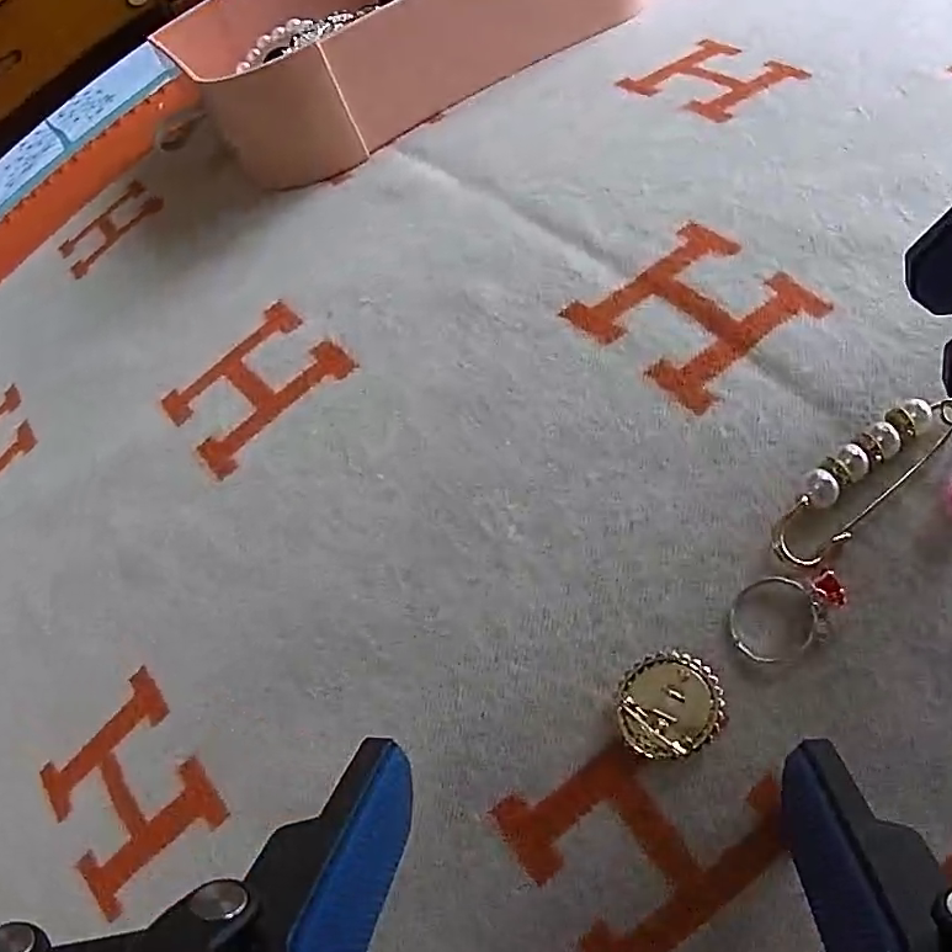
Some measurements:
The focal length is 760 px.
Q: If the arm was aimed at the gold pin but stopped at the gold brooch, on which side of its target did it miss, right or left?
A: left
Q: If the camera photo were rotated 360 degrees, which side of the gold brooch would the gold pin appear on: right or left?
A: right
